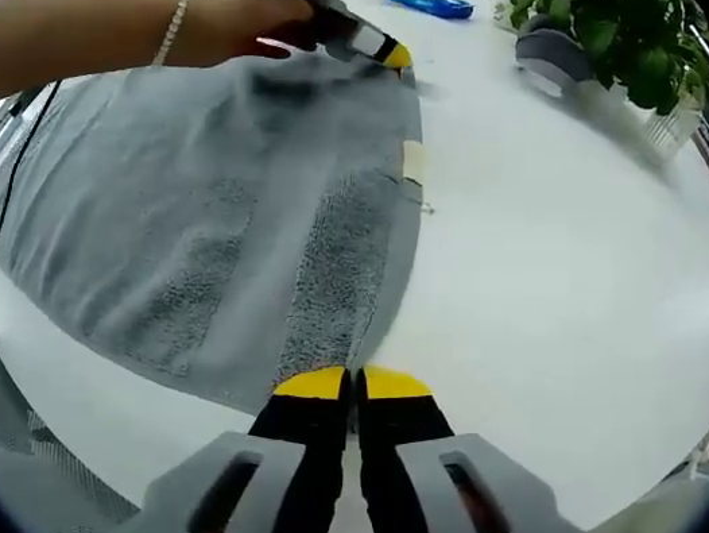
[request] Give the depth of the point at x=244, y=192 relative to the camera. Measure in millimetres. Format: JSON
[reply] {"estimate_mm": 160}
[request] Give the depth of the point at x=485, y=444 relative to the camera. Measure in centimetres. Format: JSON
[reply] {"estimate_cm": 5.9}
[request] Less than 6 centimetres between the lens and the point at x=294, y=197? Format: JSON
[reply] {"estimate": false}
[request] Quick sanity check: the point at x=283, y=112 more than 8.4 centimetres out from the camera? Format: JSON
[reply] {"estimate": true}
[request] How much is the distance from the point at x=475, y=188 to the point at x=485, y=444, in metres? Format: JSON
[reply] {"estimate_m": 0.159}
